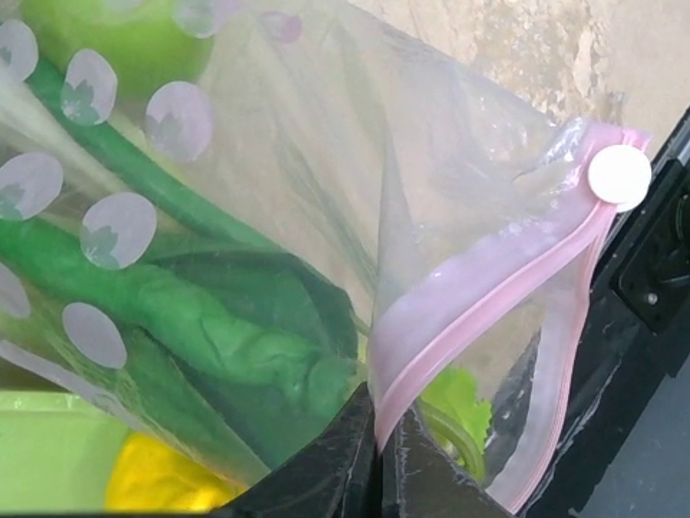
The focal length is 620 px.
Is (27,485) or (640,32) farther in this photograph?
(640,32)

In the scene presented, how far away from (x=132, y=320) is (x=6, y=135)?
97mm

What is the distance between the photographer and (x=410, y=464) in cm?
9.4

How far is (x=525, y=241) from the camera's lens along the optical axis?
140mm

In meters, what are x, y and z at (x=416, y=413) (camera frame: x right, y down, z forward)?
(0.015, 0.031, 0.123)

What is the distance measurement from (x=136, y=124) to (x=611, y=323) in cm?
38.6

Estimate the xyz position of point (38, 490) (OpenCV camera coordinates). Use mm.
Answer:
(-159, 121, 335)

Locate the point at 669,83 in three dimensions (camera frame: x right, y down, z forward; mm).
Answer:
(274, -149, 501)

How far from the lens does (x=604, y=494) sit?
47.5cm

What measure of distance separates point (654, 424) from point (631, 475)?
0.048m

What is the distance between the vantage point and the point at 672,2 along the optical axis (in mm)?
501

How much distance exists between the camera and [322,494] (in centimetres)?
8.3

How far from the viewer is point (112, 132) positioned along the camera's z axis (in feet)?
0.785

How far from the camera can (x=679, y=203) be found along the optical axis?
0.485 metres

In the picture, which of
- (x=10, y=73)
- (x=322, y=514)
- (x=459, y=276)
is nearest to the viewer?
(x=322, y=514)

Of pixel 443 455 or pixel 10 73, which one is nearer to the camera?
pixel 443 455

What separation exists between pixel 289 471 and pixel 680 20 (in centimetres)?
55.9

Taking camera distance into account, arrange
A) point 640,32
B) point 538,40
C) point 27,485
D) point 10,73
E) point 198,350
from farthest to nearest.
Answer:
1. point 640,32
2. point 538,40
3. point 27,485
4. point 10,73
5. point 198,350

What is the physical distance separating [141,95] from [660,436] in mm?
480

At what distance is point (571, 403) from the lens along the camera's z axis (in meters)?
0.460

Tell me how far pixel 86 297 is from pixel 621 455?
43.7 cm

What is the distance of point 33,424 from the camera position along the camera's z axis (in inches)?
13.19

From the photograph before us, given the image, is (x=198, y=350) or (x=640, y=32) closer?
(x=198, y=350)
